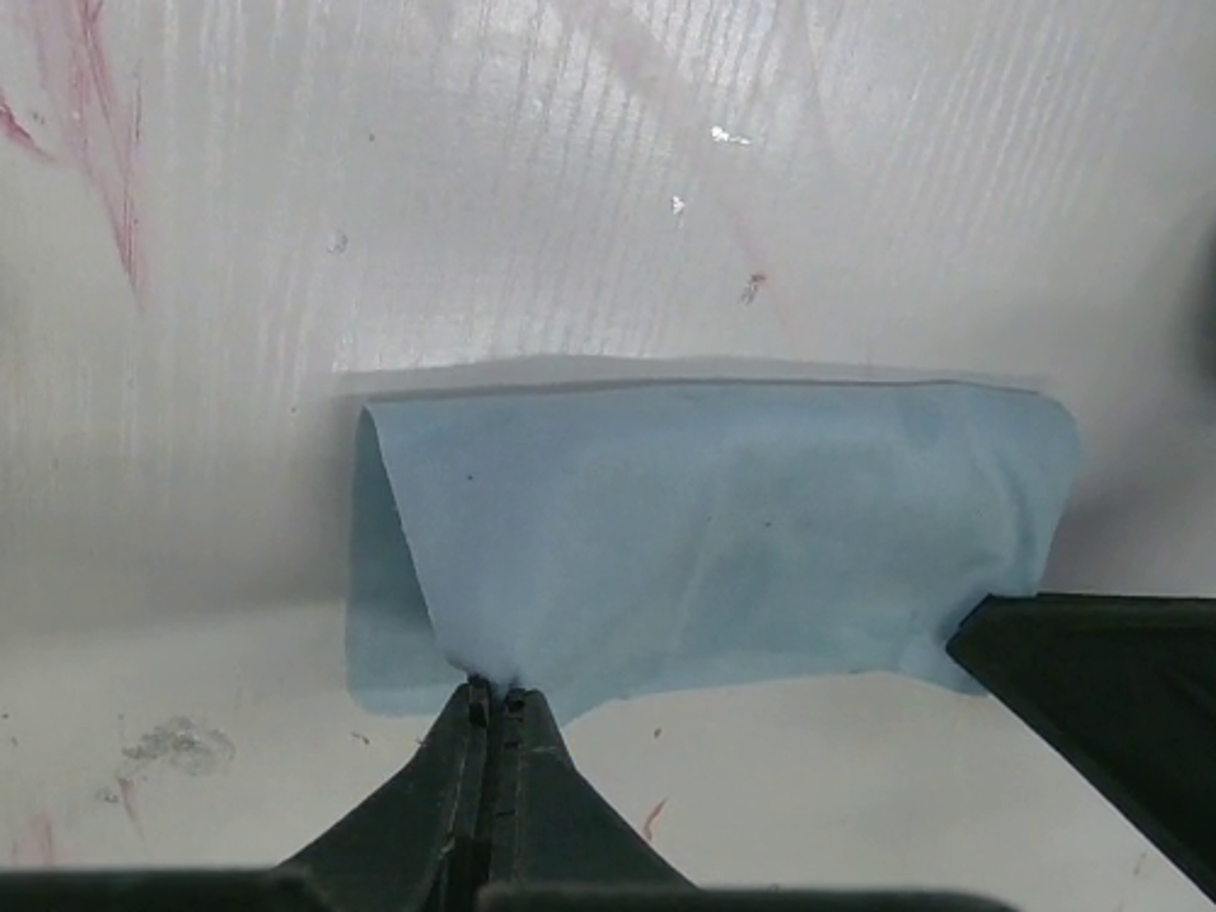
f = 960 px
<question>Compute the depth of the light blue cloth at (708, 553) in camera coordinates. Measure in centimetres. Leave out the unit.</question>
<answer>16.8</answer>
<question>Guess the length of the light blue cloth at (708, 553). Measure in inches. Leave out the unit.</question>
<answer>5.3</answer>
